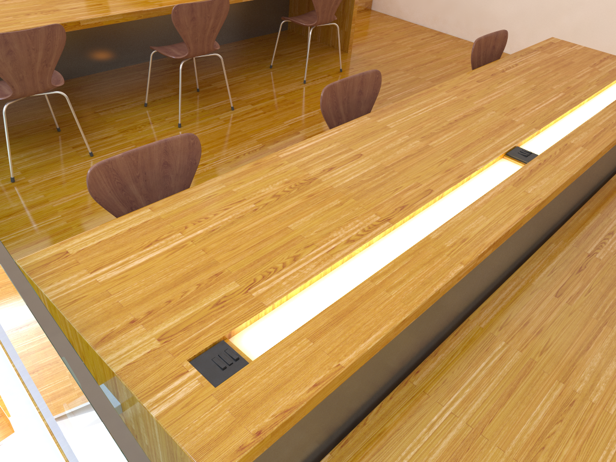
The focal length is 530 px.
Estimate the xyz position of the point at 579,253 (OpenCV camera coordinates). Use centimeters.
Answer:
(103, 9, 203)

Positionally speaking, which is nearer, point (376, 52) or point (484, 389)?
point (484, 389)

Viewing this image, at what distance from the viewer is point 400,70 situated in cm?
428

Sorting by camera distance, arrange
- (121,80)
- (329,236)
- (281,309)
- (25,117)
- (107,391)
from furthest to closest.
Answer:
(121,80)
(25,117)
(329,236)
(281,309)
(107,391)

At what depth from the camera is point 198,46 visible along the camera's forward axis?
10.00ft

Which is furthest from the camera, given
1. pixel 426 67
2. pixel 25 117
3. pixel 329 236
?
pixel 426 67

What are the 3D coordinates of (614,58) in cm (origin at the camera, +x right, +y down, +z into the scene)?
(172, -97, 299)

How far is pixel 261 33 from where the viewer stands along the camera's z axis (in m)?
4.67

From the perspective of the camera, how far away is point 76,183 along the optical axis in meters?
2.63

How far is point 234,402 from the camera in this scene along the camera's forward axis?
40.4 inches

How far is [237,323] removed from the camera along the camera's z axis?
3.90 feet

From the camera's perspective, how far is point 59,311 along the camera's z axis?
1.18m

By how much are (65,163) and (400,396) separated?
2.16 m

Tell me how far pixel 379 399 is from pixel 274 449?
467mm

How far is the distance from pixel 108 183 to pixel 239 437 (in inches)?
35.1

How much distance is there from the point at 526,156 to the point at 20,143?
255cm

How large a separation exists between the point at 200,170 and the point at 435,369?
1755 millimetres

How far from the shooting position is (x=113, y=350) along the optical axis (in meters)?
1.10

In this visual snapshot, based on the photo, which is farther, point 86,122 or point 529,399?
point 86,122

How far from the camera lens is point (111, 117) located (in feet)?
10.6

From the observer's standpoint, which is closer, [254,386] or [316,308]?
[254,386]

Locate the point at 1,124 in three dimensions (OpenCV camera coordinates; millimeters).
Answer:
(-1748, -609, 3042)

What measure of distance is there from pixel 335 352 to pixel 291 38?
13.3 ft
